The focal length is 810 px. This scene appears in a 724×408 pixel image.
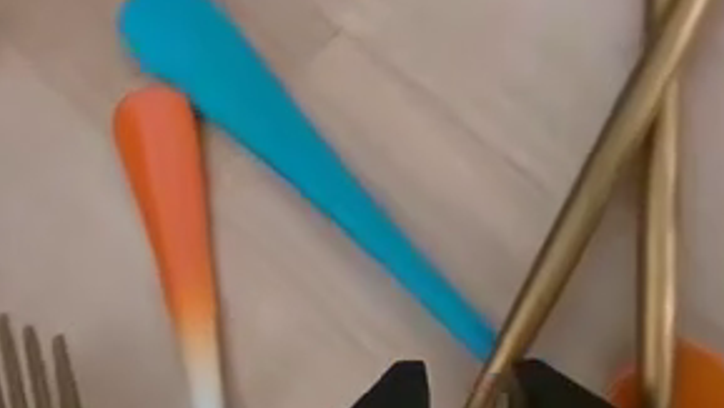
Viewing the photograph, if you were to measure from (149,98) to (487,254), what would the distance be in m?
0.07

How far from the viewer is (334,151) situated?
0.508 feet

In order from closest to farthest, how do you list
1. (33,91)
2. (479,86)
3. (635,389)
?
(635,389), (479,86), (33,91)

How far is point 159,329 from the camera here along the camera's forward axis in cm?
15.8

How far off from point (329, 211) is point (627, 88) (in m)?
0.06

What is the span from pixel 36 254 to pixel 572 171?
0.11m

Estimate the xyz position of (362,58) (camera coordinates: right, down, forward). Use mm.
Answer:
(0, -28, 157)

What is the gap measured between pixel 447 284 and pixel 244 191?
0.145ft

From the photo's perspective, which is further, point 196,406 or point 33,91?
point 33,91

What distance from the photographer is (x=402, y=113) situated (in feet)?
0.50

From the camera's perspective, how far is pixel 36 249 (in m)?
0.17

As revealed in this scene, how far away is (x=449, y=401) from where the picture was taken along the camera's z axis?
14.0cm

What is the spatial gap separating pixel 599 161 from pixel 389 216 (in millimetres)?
39

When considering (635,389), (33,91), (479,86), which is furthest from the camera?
(33,91)

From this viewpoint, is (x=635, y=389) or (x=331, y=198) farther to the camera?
(x=331, y=198)

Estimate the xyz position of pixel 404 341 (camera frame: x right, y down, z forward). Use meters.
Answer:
(0.008, 0.025, 0.145)

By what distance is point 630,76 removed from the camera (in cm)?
14.1

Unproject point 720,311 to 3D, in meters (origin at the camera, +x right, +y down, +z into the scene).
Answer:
(0.059, 0.018, 0.131)

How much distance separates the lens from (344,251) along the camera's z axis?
15.1 cm

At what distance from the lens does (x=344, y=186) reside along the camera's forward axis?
0.15m

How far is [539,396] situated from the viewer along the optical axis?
9.0 centimetres
